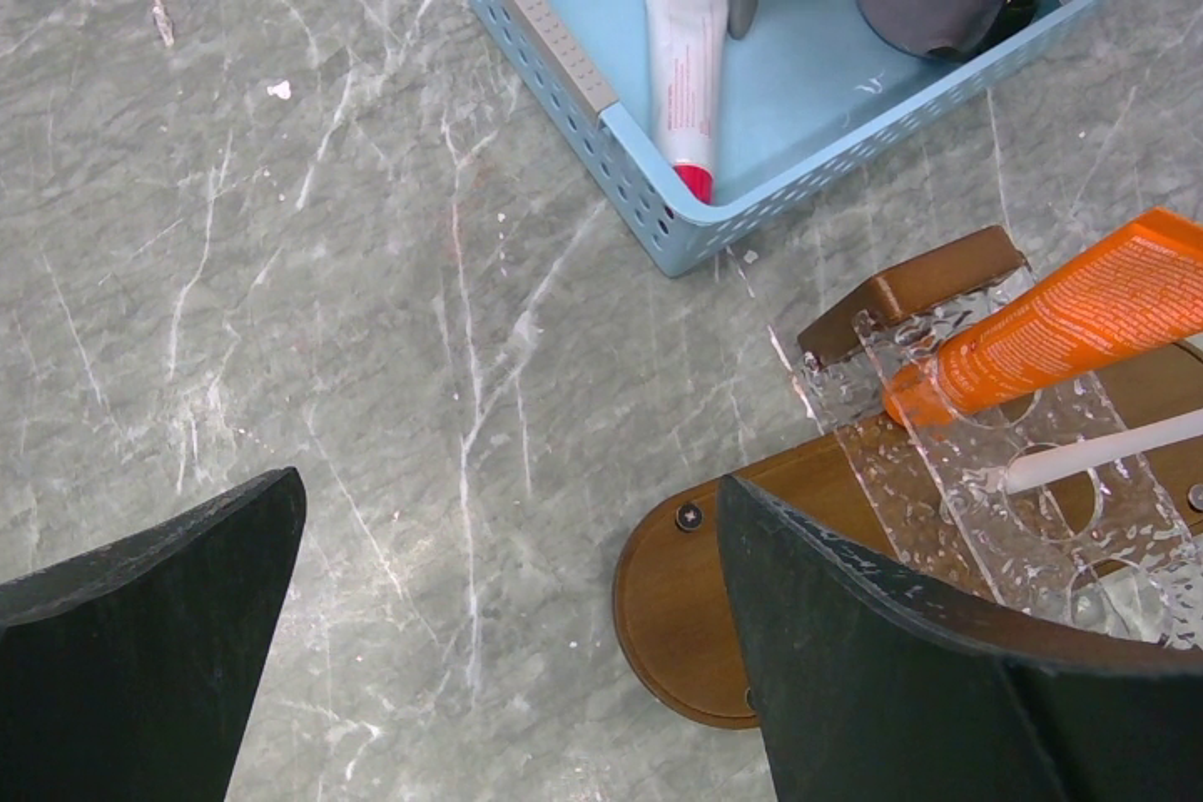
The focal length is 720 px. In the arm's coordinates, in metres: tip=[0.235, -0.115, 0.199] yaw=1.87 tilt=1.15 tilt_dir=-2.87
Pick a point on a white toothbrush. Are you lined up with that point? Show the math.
White toothbrush: at (1056, 463)
Going straight down, the gripper lands at: (502, 549)
Offset right in the image ≈ 0.180 m
Offset up in the image ≈ 0.022 m
Image right, in the arm's axes = (cos(yaw), sin(yaw)) = (cos(1.87), sin(1.87)) = (-0.295, 0.956)
Image up, in the arm's axes = (-sin(yaw), cos(yaw)) = (-0.956, -0.295)
Move = offset right × image right + offset up × image up = 0.180 × (-0.295, 0.956) + 0.022 × (-0.956, -0.295) = (-0.074, 0.166) m
Goal = tip + move = (0.235, -0.115) + (-0.074, 0.166) = (0.161, 0.051) m
Distance to move = √((-0.074)² + 0.166²) = 0.182 m
Lined up (within 0.02 m)? 0.182 ≥ 0.02, so no
